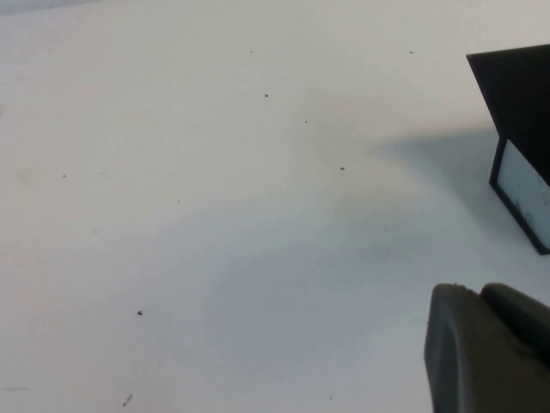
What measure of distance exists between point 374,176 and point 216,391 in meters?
0.203

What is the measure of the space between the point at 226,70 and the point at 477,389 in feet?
1.776

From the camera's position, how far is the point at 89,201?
0.428 metres

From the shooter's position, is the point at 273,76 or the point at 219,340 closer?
the point at 219,340

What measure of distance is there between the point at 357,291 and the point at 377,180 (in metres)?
0.109

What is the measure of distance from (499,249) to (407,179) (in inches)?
3.50

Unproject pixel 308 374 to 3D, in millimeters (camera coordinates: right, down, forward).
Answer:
(20, 88, 283)

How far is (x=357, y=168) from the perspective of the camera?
0.411 m

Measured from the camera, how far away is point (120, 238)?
389 millimetres

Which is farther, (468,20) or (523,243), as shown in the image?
(468,20)

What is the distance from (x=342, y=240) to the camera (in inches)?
13.94

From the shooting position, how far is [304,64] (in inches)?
21.88

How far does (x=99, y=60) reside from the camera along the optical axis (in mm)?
642

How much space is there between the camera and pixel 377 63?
0.533 metres

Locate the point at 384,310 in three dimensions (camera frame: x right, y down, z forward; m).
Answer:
(0.067, 0.057, 0.307)

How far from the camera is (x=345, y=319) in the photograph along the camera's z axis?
0.306 meters

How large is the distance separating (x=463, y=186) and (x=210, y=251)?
0.188m

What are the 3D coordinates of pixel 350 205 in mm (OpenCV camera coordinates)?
(57, -6, 380)

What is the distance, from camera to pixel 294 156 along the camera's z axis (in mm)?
435

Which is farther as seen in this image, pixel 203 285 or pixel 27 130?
pixel 27 130

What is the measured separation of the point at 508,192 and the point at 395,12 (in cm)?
35.0
